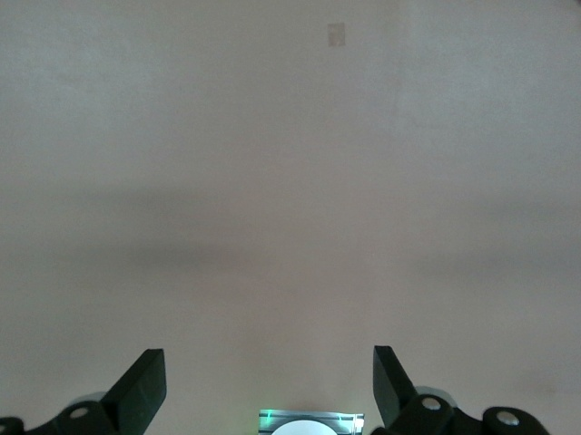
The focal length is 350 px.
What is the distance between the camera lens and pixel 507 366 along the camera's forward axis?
2.024ft

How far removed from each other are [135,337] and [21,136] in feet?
1.209

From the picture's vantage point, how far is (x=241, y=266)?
1.885 feet

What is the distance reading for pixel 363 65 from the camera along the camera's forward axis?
49.4 cm

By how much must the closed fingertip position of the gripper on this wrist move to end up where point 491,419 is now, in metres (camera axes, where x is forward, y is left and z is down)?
(-0.069, -0.065, -0.008)

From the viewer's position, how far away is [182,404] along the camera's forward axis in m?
0.647

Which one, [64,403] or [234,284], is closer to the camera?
[234,284]

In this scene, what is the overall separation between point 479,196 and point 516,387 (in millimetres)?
368

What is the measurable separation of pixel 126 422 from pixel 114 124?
1.644 feet

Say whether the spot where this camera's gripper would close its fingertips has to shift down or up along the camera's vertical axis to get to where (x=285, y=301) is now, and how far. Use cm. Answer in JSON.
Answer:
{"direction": "down", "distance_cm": 7.2}

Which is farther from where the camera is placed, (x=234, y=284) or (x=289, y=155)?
(x=234, y=284)

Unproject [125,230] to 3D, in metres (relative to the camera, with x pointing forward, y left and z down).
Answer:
(0.561, 0.269, 0.015)

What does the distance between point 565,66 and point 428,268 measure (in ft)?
1.136

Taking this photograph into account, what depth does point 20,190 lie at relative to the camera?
21.54 inches

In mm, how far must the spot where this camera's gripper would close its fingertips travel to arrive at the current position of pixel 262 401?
552

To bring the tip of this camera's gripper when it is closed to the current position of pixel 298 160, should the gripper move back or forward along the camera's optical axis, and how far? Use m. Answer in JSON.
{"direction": "forward", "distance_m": 0.365}

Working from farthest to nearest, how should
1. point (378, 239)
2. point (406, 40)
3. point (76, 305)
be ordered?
1. point (76, 305)
2. point (378, 239)
3. point (406, 40)

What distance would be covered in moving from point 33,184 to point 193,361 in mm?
391

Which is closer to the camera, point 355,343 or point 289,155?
point 289,155

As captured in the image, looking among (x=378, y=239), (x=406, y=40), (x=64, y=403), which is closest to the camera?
(x=406, y=40)

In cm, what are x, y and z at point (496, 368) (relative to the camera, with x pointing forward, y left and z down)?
(61.8, -35.9, 26.1)

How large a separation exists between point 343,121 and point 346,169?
0.231ft

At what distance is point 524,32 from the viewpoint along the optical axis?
48.0 centimetres

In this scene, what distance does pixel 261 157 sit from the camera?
52.8 centimetres

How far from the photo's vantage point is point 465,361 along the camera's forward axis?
61.5 centimetres

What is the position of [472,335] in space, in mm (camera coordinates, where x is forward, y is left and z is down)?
(602, -309, 198)

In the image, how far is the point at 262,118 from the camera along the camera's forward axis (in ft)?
1.685
